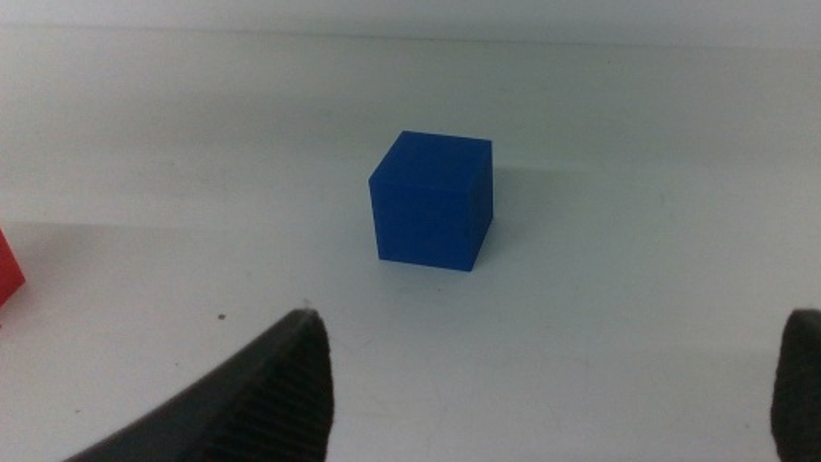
[request] Please say distance from gripper finger tip until the small matte blue cube at <430, 181>. Give it in cm.
[reply] 24.2 cm, roughly.
